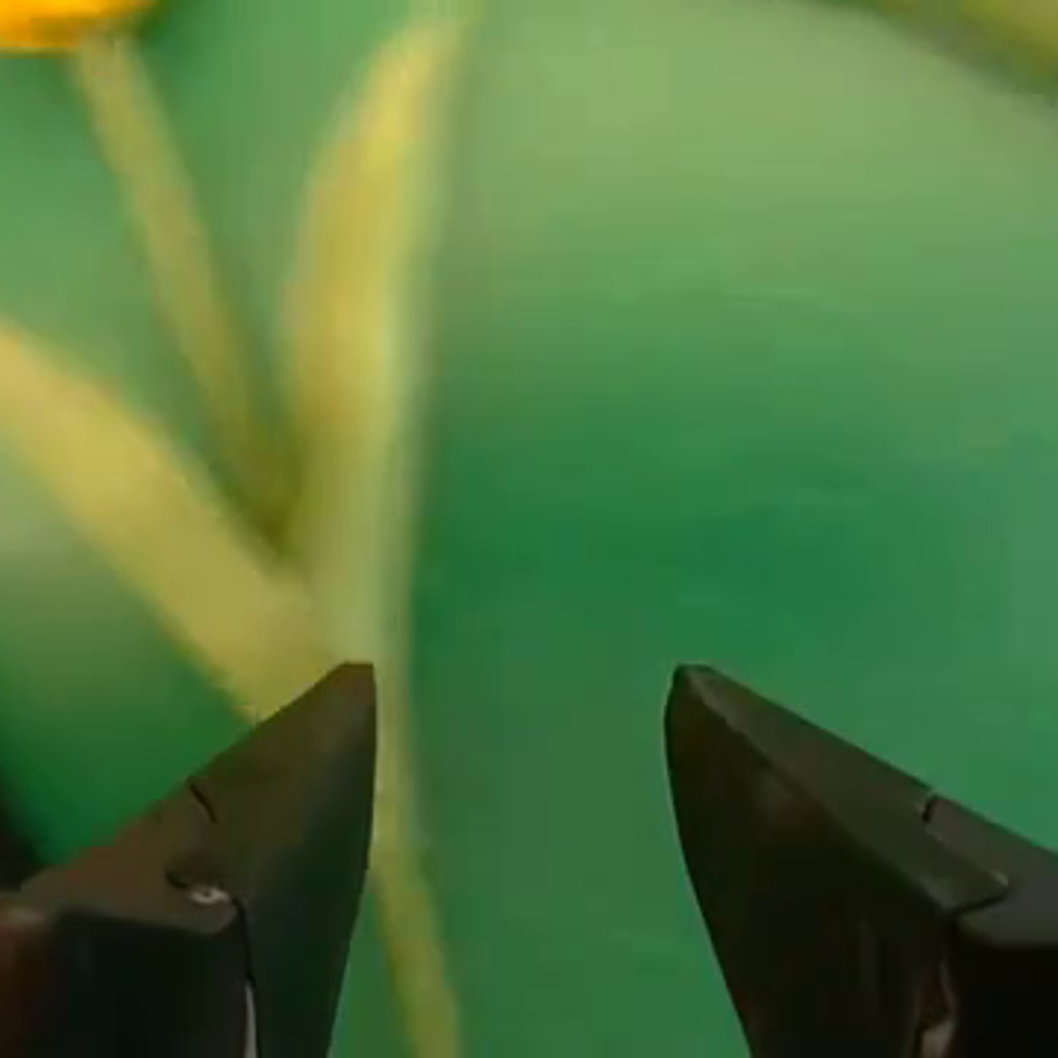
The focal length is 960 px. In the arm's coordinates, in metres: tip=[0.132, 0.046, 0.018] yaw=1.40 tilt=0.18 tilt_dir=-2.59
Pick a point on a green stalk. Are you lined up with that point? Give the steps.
Green stalk: at (404, 912)
Going straight down, the gripper lands at: (499, 635)
Gap right in the picture: about -0.014 m
Gap up in the picture: about -0.046 m
Picture right, in the arm's axes = (cos(yaw), sin(yaw)) = (cos(1.40), sin(1.40)) = (0.170, 0.985)
Picture up, in the arm's axes = (-sin(yaw), cos(yaw)) = (-0.985, 0.170)
Move = gap right * picture right + gap up * picture up = -0.014 * (0.170, 0.985) + (-0.046) * (-0.985, 0.170) = (0.043, -0.022) m
New position = tip + move = (0.132, 0.046) + (0.043, -0.022) = (0.175, 0.024) m
Length of the move = sqrt(0.043^2 + (-0.022)^2) = 0.048 m
Lined up (within 0.02 m)? 0.048 >= 0.02, so no
